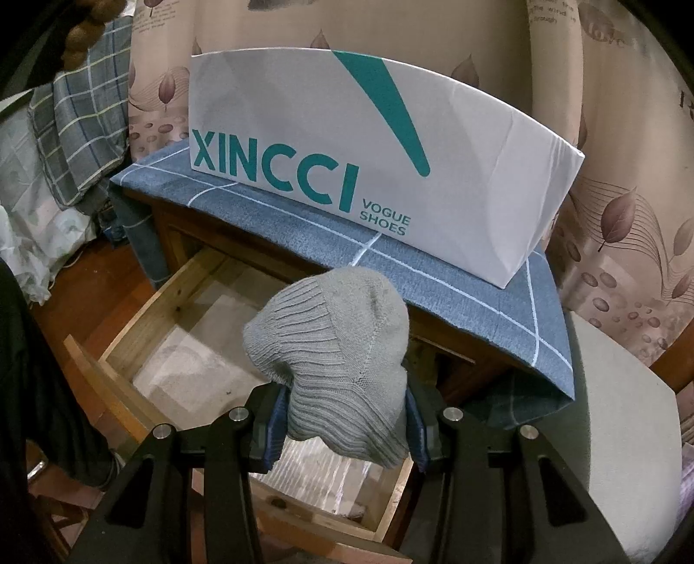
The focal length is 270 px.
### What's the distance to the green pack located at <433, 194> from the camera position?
green pack not visible

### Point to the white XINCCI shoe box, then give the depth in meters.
<456, 143>, 0.117 m

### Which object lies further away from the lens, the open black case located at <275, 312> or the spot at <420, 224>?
not in this picture

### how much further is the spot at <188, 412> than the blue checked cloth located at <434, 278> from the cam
0.112 m

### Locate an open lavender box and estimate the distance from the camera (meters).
open lavender box not found

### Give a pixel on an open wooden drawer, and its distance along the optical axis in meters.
<174, 304>, 0.320 m

